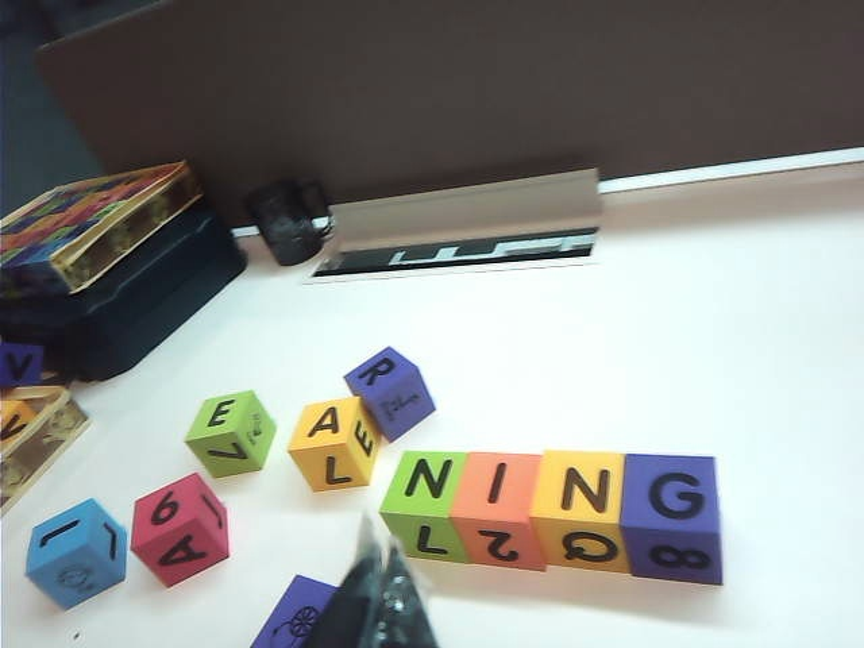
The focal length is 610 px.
| the red block lateral offset from jaws | left: 19.0cm |
| forward fingertip travel left to the red block | 24.6cm |
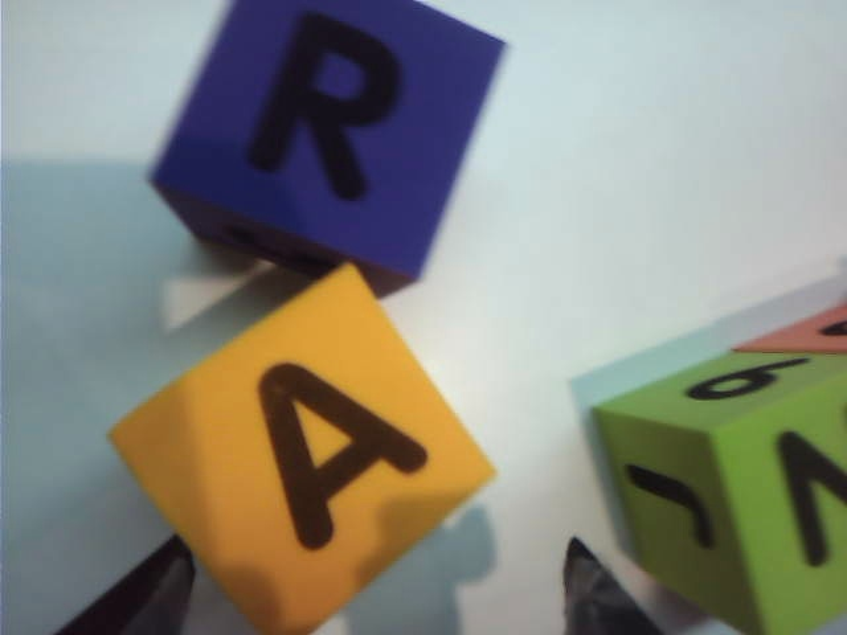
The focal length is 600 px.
| the yellow block lateral offset from jaws | left: 1.2cm |
| forward fingertip travel left to the yellow block | 0.9cm |
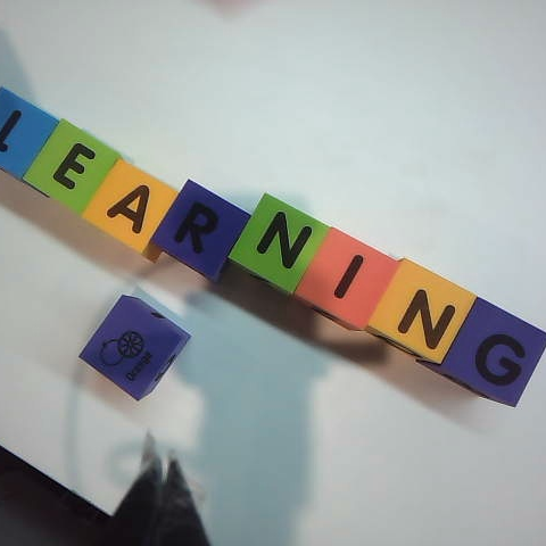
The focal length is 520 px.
| the lone purple cube at 134,347 lateral offset from jaws | left: 4.7cm |
| forward fingertip travel left to the lone purple cube at 134,347 | 20.8cm |
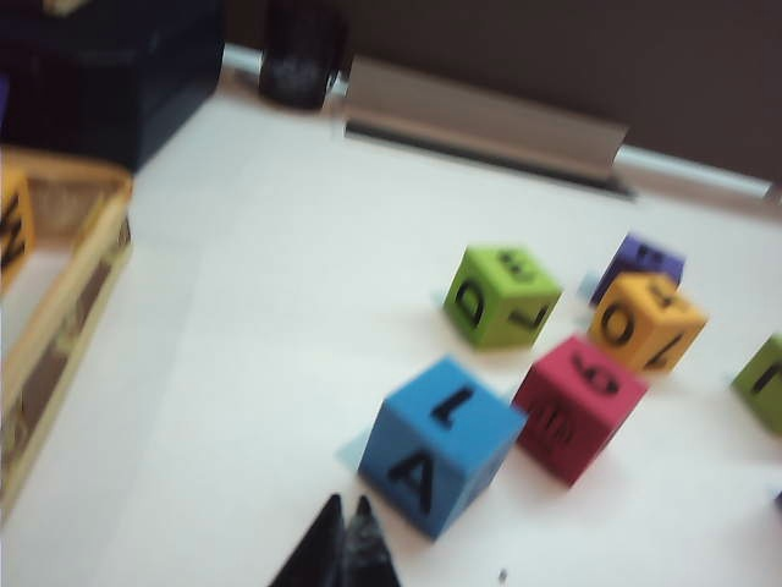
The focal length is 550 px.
| the blue block at 439,443 lateral offset from jaws | right: 2.4cm |
| forward fingertip travel left to the wooden tray at 49,306 | 14.2cm |
